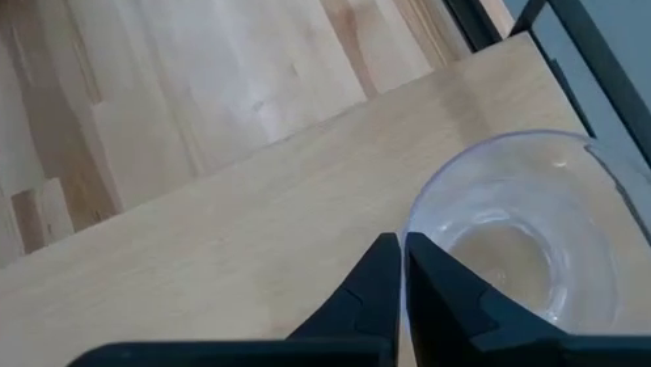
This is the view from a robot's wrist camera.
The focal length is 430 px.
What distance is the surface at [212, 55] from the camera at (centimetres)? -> 38.3 cm.
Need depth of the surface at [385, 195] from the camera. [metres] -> 0.191 m.
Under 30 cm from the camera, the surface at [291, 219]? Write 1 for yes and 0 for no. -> 1
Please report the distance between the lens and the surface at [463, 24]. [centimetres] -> 34.5 cm.
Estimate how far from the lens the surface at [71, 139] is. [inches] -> 15.3 in.
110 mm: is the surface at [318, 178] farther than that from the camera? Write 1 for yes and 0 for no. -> 1
